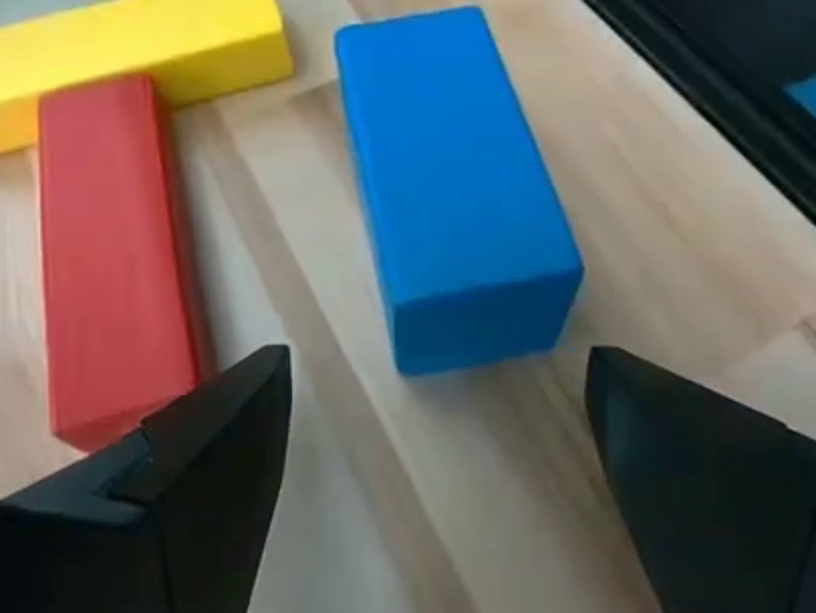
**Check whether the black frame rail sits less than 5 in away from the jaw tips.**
Yes

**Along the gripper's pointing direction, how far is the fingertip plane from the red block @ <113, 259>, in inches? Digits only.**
0.5

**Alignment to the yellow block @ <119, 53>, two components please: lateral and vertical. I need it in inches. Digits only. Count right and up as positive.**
[-2.7, 2.0]

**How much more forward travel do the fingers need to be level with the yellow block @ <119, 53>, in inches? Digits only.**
2.0

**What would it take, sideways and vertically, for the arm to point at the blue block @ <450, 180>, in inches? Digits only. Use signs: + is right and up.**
[0.0, 1.3]

